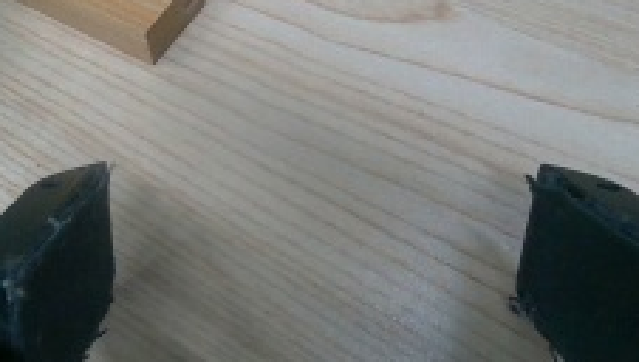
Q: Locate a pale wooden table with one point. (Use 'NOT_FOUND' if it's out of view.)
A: <448, 21>
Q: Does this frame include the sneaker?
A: no
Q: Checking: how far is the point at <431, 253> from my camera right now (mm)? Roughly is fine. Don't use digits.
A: one hundred ten millimetres
